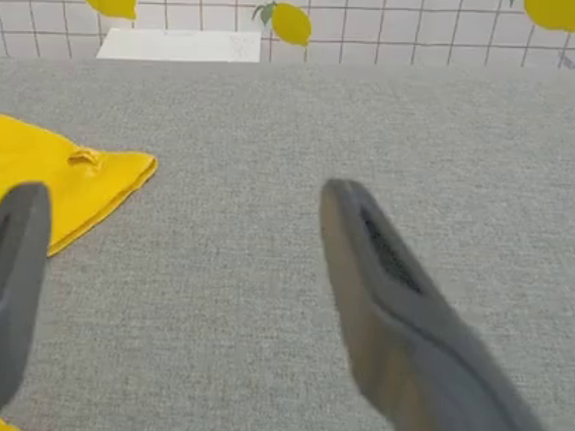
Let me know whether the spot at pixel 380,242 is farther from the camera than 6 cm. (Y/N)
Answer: Y
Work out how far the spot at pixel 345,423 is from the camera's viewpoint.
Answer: 25 cm
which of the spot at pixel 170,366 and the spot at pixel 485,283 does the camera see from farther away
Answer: The spot at pixel 485,283
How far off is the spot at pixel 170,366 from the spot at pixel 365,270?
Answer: 16 cm
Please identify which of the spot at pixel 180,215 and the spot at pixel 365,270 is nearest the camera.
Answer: The spot at pixel 365,270
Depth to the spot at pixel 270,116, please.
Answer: 40 cm
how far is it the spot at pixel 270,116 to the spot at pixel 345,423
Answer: 20 cm
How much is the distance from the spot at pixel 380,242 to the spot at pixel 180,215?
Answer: 22 cm
